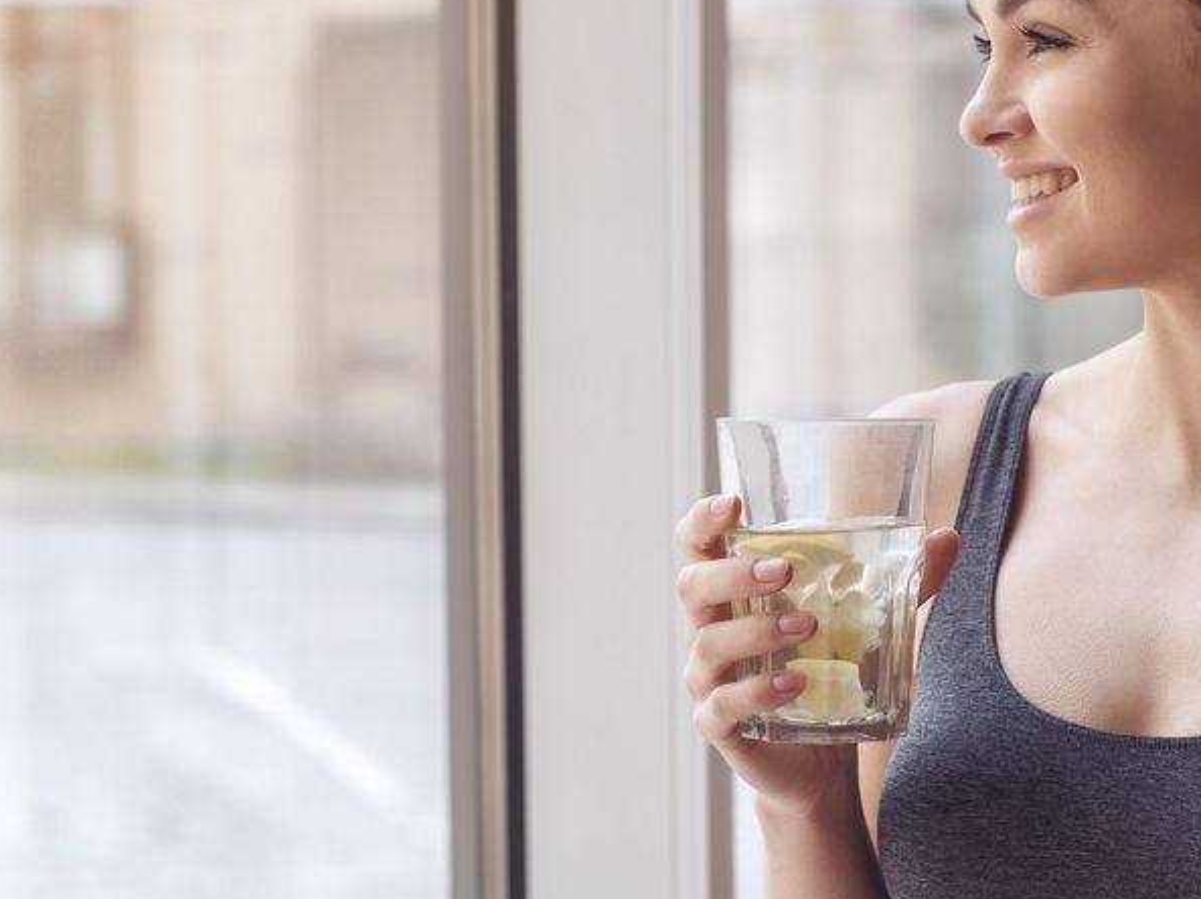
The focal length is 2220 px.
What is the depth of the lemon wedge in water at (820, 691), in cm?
108.6
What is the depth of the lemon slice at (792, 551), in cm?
108.0
